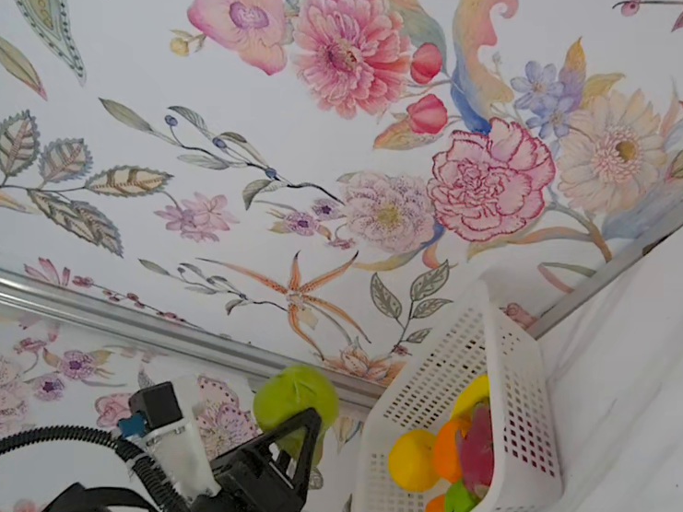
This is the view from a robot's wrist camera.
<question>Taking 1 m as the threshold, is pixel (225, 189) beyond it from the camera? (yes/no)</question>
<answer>No</answer>
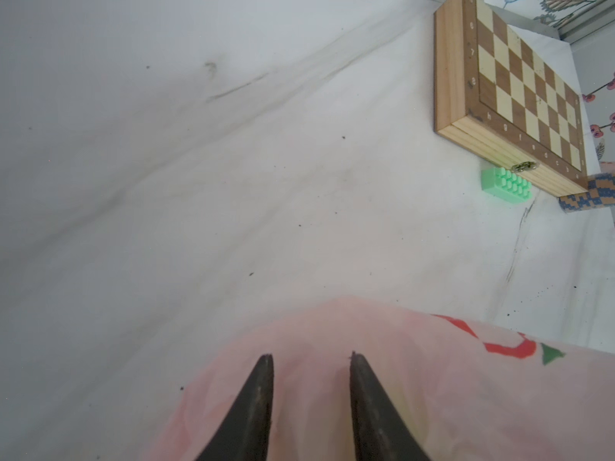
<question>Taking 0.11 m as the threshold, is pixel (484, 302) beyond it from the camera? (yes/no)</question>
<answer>Yes</answer>
